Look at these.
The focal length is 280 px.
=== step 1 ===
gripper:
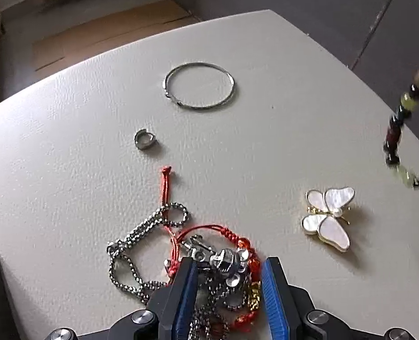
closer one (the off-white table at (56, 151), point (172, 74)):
The off-white table at (56, 151)
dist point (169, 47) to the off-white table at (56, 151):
12.7 cm
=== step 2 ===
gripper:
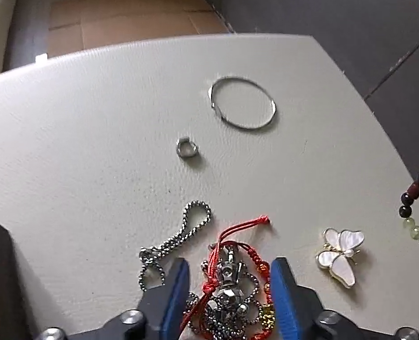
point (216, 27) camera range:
99.9 cm
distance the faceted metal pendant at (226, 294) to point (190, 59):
17.2 cm
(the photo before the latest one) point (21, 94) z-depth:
18.3 cm
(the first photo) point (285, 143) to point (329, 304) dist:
10.3 cm
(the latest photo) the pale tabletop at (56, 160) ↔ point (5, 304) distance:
8.5 cm
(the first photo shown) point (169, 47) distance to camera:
21.8 cm
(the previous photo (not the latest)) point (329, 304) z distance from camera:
12.1 cm
